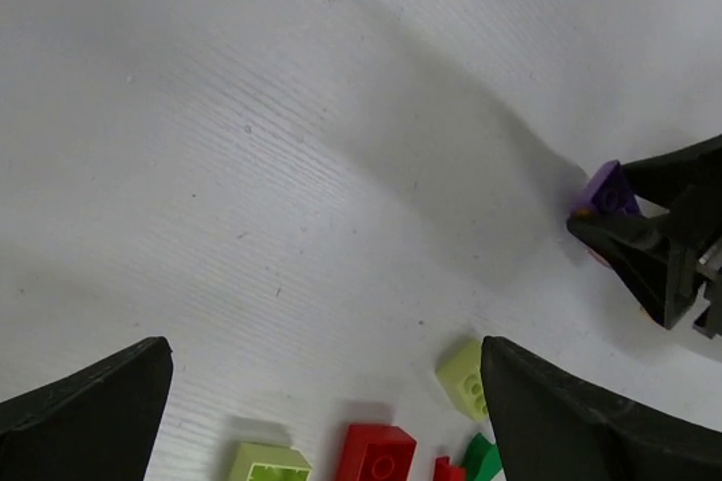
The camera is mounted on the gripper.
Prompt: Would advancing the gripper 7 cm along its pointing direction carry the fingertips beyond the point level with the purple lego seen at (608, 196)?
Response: No

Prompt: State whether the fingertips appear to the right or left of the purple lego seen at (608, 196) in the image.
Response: left

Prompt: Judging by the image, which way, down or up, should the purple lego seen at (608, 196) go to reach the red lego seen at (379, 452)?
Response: down

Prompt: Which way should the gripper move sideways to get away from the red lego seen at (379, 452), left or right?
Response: left

